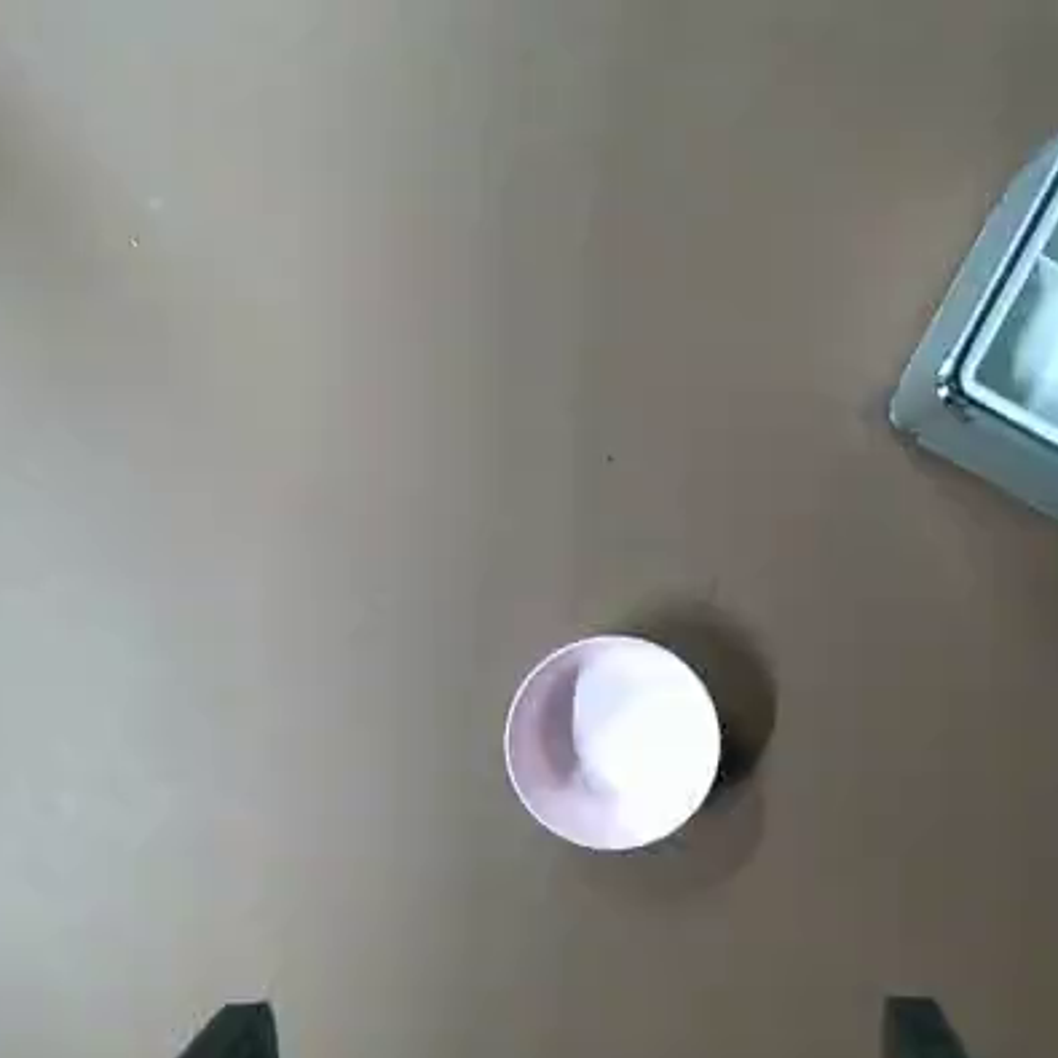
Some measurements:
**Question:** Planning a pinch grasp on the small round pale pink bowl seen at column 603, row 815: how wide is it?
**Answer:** 121 millimeters

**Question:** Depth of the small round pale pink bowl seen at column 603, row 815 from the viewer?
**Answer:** 602 millimeters

